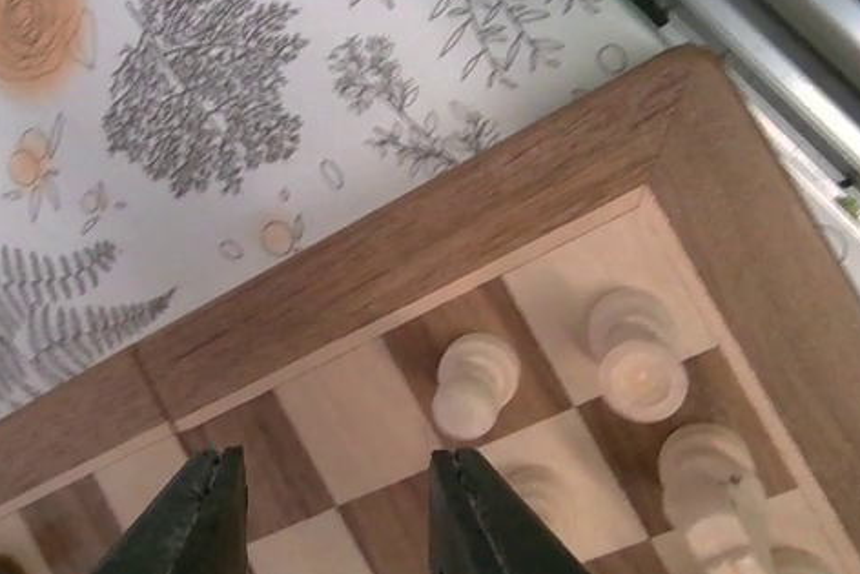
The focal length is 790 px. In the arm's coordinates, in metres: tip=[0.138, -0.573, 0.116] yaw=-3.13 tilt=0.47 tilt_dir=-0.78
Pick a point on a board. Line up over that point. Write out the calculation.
Board: pixel (636, 197)
Spot straight below the gripper: (458, 331)
Gap right in the picture ≈ 0.034 m
Gap up in the picture ≈ 0.029 m
Picture right, in the arm's axes = (cos(yaw), sin(yaw)) = (cos(-3.13), sin(-3.13)) = (-1.000, -0.012)
Picture up, in the arm's axes = (-sin(yaw), cos(yaw)) = (0.012, -1.000)
Move = gap right × picture right + gap up × picture up = 0.034 × (-1.000, -0.012) + 0.029 × (0.012, -1.000) = (-0.034, -0.029) m
Target = tip + move = (0.138, -0.573) + (-0.034, -0.029) = (0.104, -0.602) m
Distance to move = √((-0.034)² + (-0.029)²) = 0.045 m
Lined up to begin with (within 0.02 m)? 0.045 ≥ 0.02, so no
